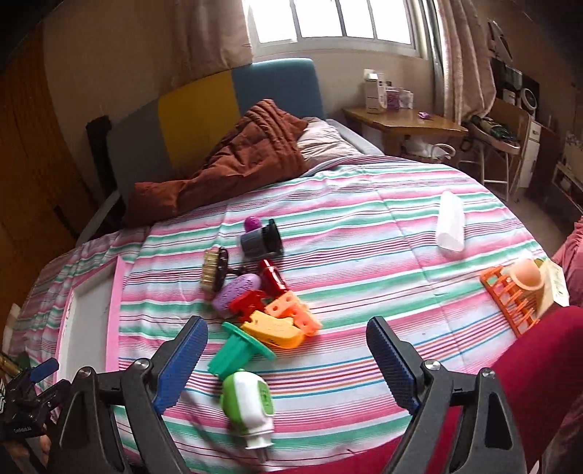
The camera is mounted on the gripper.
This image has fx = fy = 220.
What's the distance from my viewpoint to the surface at x=373, y=117? Measure in cm.
Answer: 82.5
is the surface at x=262, y=311 behind the surface at x=425, y=118 depth-wise
True or false?
Answer: False.
Which is farther away in this picture, the surface at x=262, y=431 or the surface at x=318, y=259?
Answer: surface at x=318, y=259
